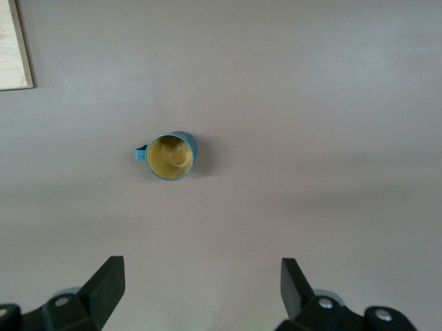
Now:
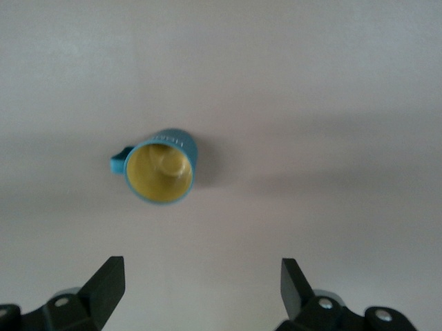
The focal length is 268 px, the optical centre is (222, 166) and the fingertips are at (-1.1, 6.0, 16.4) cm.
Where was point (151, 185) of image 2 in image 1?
[163, 169]
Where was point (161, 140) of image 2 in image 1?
[171, 133]
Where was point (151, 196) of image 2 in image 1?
[163, 176]
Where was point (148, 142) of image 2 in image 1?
[161, 135]
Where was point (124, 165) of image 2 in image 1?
[145, 153]
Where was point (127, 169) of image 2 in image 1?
[147, 156]
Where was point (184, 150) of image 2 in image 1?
[187, 141]
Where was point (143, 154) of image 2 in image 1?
[157, 148]
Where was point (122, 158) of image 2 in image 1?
[143, 149]
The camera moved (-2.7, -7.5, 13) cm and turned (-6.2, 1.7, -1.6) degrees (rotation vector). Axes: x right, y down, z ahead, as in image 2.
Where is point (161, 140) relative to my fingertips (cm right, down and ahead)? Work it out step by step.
In image 1: (171, 133)
Lens distortion: small
Corrected for the turn = (171, 133) rotated by (6.2, -1.7, 1.6) degrees = (163, 101)
Disparity in y = 101 - 140 = -39 px
Pixels from centre = 101 - 166 = -65 px
Depth = (focal length × move down - pixels from centre × move ahead) / disparity = (268 × (-7.5) - (-65) × 13) / (-39) = (-2010 - (-845)) / (-39) = -1165 / (-39) = 29.9 cm
Right of the camera = (x - centre x) × depth / focal length = (161 - 222) × 29.9 / 268 = -6.8 cm
Down from the camera = (y - centre y) × depth / focal length = (140 - 166) × 29.9 / 268 = -2.9 cm
From the fingertips = (right, down, depth) - fingertips = (-6.8, -2.9, 29.9) - (-1.1, 6.0, 16.4) = (-5.7, -8.9, 13.5) cm
Between the fingers? no
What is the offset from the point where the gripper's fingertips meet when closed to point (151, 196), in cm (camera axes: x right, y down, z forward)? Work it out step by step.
In image 1: (163, 176)
Lens distortion: small
Corrected for the turn = (163, 176) rotated by (6.2, -1.7, 1.6) degrees = (155, 145)
Disparity in y = 145 - 196 = -51 px
Pixels from centre = 145 - 166 = -21 px
Depth = (focal length × move down - pixels from centre × move ahead) / disparity = (268 × (-7.5) - (-21) × 13) / (-51) = (-2010 - (-273)) / (-51) = -1737 / (-51) = 34.1 cm
Right of the camera = (x - centre x) × depth / focal length = (151 - 222) × 34.1 / 268 = -9.0 cm
Down from the camera = (y - centre y) × depth / focal length = (196 - 166) × 34.1 / 268 = 3.8 cm
From the fingertips = (right, down, depth) - fingertips = (-9.0, 3.8, 34.1) - (-1.1, 6.0, 16.4) = (-7.9, -2.2, 17.7) cm
Between the fingers? no
